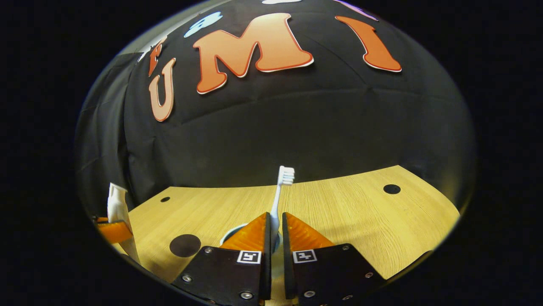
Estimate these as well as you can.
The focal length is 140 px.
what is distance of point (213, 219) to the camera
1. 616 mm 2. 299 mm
2
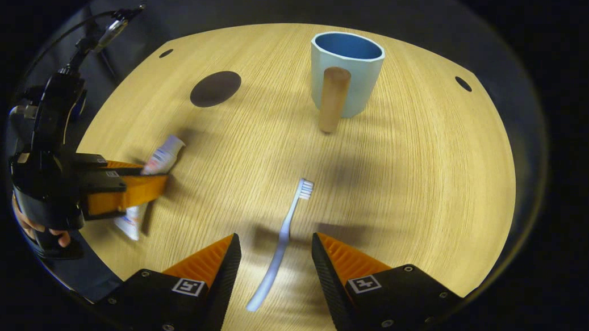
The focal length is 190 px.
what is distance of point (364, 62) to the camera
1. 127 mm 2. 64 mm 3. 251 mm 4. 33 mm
1
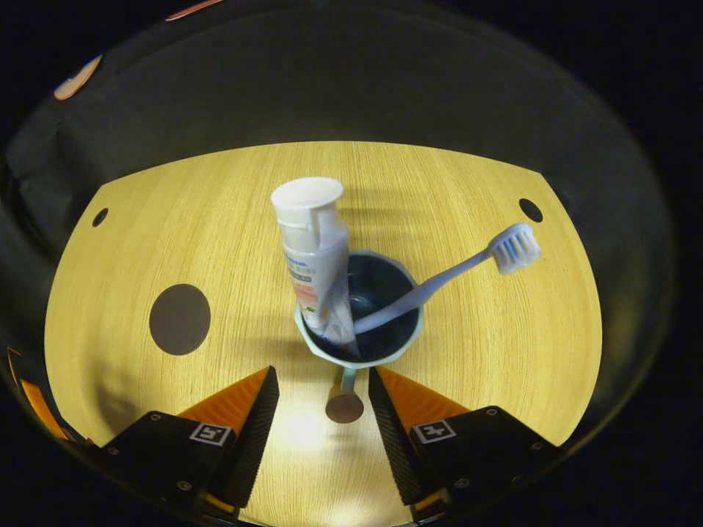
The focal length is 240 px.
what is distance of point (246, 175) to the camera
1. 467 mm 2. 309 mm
2
